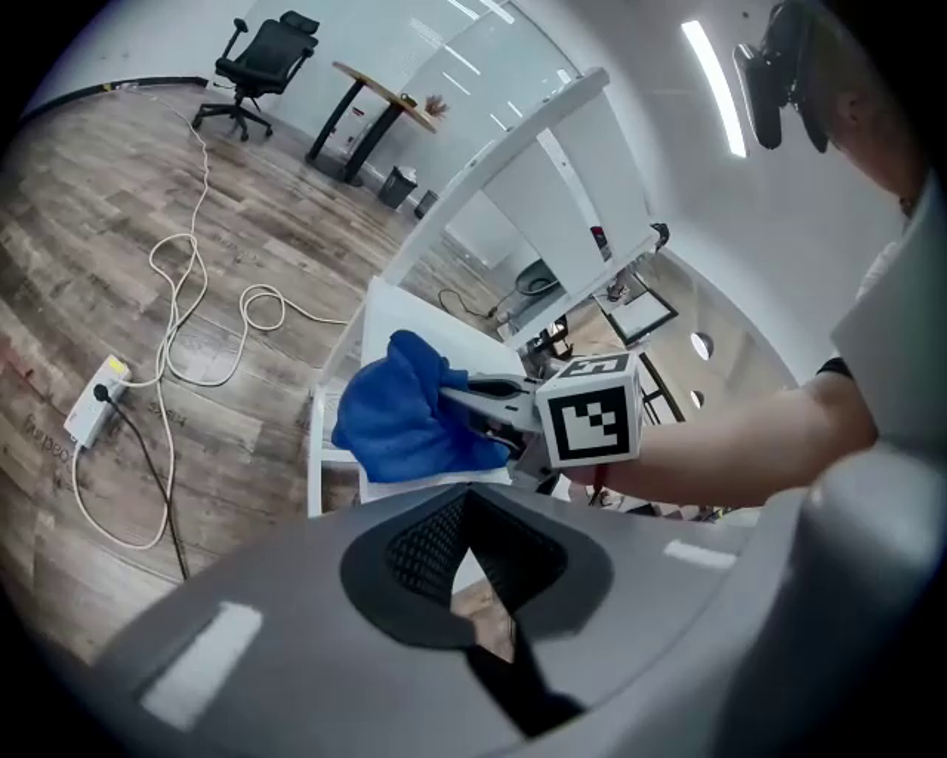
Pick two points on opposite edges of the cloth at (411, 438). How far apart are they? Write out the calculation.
Actual span: about 14.0 cm
Edges: (372, 481), (468, 377)
Span in pixels = sqrt((468 - 372)^2 + (481 - 377)^2) = 142 px
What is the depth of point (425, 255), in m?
1.59
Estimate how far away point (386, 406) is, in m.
0.20
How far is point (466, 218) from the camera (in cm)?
233.9
